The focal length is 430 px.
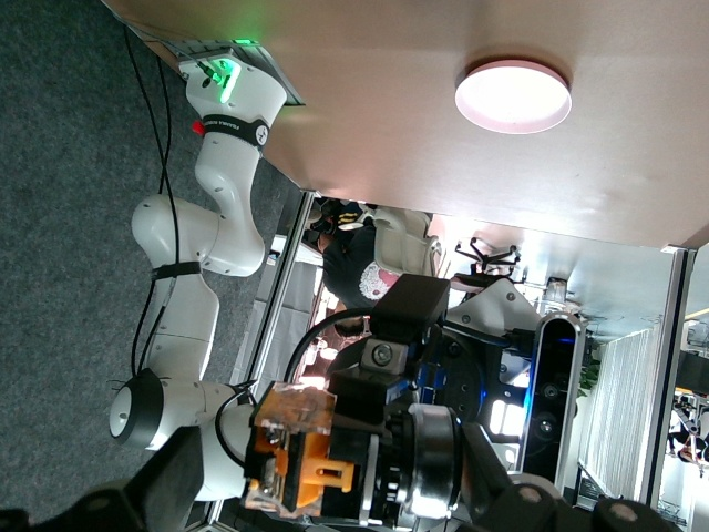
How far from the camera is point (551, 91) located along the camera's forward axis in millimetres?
666

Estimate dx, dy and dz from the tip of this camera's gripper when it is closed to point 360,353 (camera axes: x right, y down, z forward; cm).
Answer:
(1.2, -1.6, 7.6)

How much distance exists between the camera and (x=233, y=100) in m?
0.789

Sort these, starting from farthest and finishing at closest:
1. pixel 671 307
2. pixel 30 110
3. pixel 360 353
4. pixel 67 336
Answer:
pixel 671 307 > pixel 67 336 > pixel 30 110 > pixel 360 353

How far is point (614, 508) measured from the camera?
0.096 m

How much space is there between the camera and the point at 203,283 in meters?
0.636

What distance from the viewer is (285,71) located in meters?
0.818

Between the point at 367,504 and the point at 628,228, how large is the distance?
4.073 ft

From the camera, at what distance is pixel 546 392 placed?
0.235 metres

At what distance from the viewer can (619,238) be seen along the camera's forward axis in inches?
48.35

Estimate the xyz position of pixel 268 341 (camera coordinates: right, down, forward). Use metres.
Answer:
(-0.293, 0.234, 1.404)

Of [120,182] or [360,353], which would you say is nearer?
[360,353]

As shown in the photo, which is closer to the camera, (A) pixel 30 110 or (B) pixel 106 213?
(A) pixel 30 110

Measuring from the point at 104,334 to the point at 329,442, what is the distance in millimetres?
968

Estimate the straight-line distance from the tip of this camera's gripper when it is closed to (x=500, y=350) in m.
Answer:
0.140

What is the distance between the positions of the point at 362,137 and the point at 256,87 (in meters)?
0.298

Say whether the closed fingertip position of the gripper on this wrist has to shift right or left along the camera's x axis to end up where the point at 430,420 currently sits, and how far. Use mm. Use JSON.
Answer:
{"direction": "right", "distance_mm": 37}

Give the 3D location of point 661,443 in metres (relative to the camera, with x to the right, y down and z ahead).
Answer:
(0.770, 0.440, 1.078)

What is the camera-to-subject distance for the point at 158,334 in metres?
0.590

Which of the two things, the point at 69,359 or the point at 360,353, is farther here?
the point at 69,359

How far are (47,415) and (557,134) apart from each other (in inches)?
44.67

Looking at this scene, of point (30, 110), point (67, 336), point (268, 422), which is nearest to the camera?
point (268, 422)

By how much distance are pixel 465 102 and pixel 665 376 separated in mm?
922

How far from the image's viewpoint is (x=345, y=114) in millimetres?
926

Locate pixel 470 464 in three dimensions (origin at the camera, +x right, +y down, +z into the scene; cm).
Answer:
(3.4, 5.9, 12.9)

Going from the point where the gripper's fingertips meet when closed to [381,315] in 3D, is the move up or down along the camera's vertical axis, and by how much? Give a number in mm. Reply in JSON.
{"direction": "up", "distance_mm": 39}

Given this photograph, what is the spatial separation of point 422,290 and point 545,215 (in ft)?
3.556
